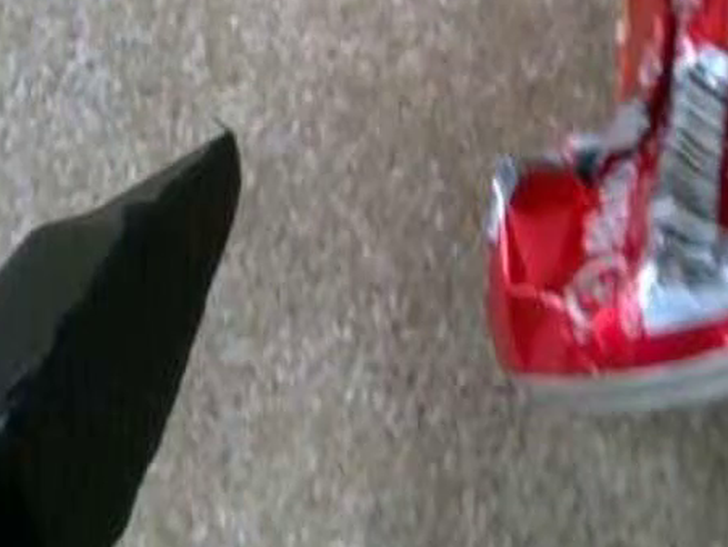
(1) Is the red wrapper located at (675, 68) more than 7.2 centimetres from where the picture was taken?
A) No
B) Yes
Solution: B
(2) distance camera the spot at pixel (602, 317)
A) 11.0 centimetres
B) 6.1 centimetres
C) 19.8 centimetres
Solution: A
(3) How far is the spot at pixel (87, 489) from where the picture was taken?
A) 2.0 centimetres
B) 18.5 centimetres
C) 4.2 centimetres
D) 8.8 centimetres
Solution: D
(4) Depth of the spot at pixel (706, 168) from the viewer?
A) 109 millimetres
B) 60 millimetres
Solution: A
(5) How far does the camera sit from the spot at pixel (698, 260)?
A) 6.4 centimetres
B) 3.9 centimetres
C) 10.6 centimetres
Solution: C
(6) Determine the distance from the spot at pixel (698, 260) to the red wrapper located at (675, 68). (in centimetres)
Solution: 2.4 centimetres
